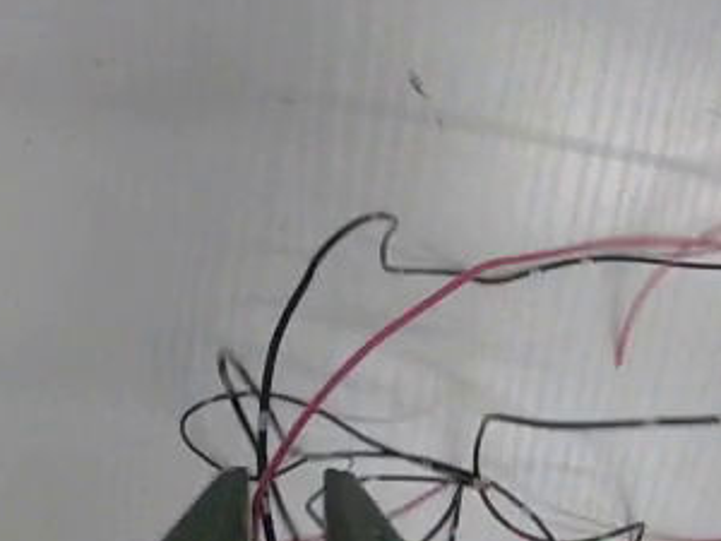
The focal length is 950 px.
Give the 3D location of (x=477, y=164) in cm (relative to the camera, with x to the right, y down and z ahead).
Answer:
(2.9, -2.7, 25.2)

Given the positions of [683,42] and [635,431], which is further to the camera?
[635,431]

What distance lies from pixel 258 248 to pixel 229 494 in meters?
0.136

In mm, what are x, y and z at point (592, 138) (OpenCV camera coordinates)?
(58, -33, 250)

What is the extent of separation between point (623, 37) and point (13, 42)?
15.7 centimetres

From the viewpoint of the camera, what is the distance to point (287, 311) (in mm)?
262

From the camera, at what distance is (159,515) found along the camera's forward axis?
27.7 centimetres

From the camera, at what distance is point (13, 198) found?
0.842ft

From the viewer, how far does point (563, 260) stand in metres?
0.257

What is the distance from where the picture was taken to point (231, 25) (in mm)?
246

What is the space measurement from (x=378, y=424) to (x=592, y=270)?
0.239ft

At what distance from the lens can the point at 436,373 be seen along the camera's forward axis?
0.869 ft

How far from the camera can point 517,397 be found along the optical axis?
10.47 inches

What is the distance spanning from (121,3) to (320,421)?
125mm

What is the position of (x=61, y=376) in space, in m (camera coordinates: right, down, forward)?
(-0.090, 0.031, 0.268)

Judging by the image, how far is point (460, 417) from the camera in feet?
0.878

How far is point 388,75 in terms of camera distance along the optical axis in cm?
24.8

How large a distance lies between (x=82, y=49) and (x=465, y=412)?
0.470 feet

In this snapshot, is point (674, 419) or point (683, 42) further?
point (674, 419)

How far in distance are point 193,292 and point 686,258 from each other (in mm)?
134

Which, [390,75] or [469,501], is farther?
[469,501]
